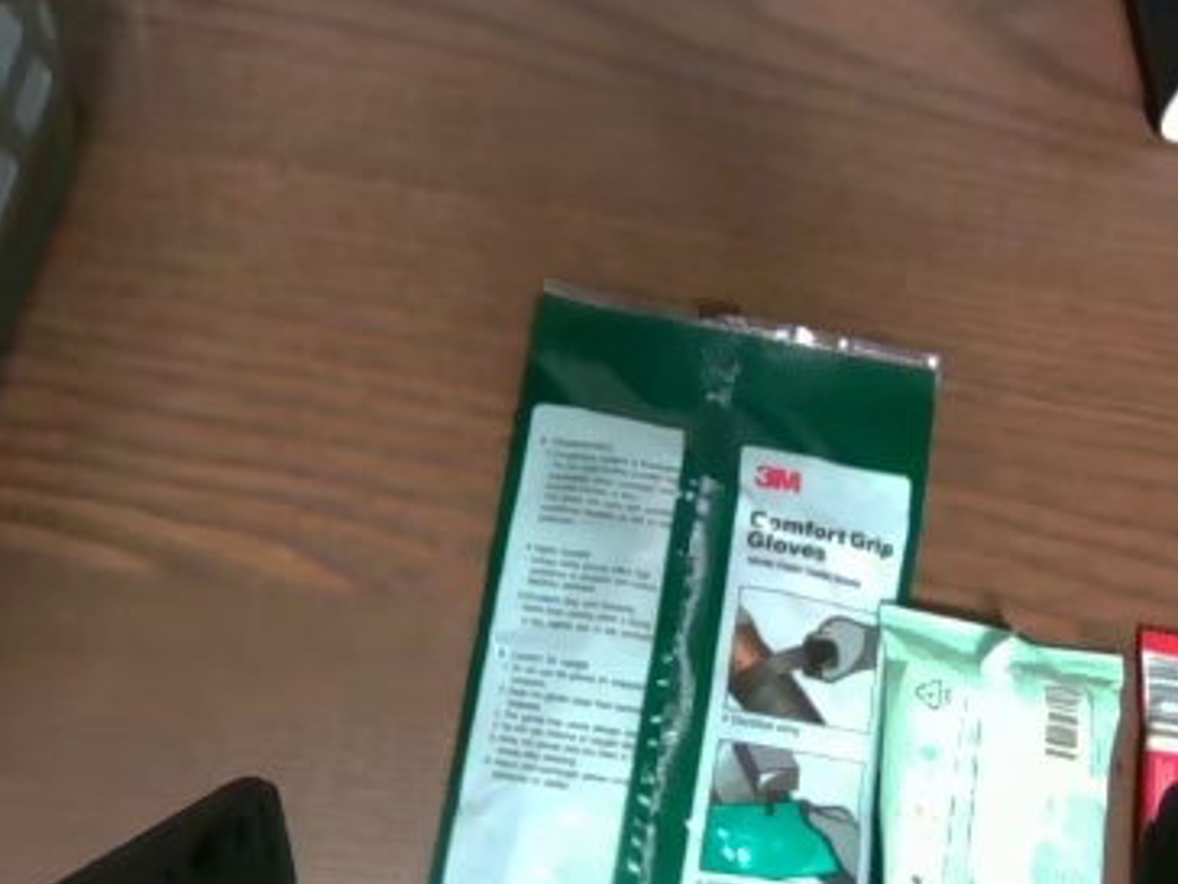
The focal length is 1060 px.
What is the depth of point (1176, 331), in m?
0.390
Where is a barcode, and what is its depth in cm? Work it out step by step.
Location: (1169, 707)
Edges: (1168, 655), (1168, 752)
Size in the image = 752 - 655 = 97 px
True size ≈ 3.2 cm
Distance = focal length × true size / size in the image = 1060 × 3.2 / 97 = 35.0 cm
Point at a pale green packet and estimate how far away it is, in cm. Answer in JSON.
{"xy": [1004, 707], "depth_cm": 32.8}
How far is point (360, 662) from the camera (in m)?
0.327
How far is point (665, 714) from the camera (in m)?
0.323
